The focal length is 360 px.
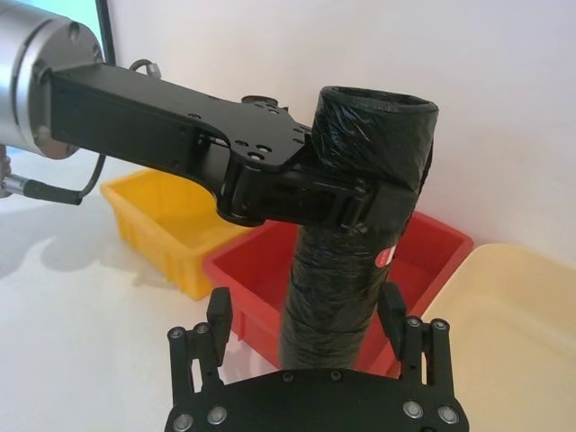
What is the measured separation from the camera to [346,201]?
139 mm

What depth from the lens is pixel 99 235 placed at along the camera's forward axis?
45.3 centimetres

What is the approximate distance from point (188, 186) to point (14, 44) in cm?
37.8

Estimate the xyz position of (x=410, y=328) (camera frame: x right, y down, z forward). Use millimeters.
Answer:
(49, 46, 144)

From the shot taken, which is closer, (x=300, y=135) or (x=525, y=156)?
(x=300, y=135)

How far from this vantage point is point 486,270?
0.38 m

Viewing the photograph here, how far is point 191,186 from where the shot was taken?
0.50 metres

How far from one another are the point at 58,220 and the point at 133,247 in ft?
0.41

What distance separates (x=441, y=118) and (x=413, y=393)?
0.36 metres

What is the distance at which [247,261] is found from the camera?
36.3 cm

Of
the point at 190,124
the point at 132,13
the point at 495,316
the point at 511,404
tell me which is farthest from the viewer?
the point at 132,13

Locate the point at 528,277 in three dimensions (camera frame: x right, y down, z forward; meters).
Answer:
(0.248, 0.064, 0.364)

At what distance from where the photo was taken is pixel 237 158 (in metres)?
0.12

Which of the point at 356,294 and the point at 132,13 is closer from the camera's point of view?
the point at 356,294

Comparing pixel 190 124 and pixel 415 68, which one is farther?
pixel 415 68

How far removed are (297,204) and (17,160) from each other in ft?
2.07

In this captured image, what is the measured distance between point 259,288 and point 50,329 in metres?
0.21

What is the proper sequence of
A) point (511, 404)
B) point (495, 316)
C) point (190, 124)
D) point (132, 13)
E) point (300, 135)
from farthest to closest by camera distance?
1. point (132, 13)
2. point (495, 316)
3. point (511, 404)
4. point (300, 135)
5. point (190, 124)

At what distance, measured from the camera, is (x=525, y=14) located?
1.013ft

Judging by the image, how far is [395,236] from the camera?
16.3 centimetres

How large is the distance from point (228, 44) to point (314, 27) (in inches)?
6.78

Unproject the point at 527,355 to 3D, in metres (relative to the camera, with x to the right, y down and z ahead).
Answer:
(0.235, 0.137, 0.345)

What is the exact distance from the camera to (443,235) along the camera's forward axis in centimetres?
41.0
